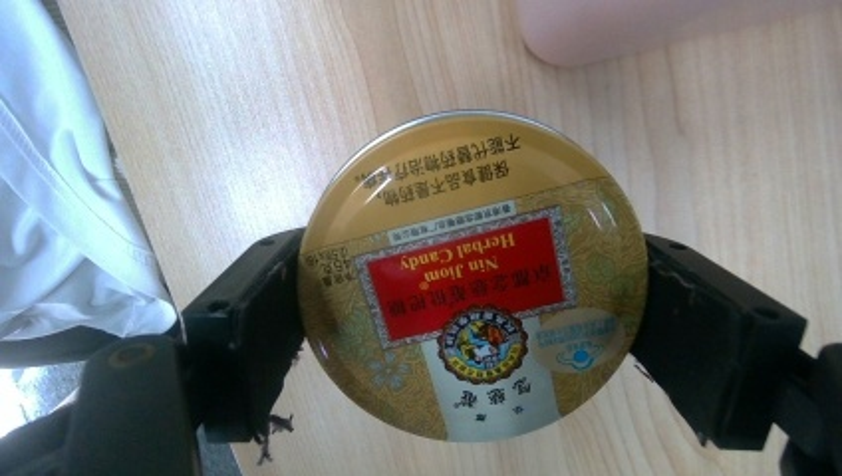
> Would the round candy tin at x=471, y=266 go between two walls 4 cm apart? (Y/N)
N
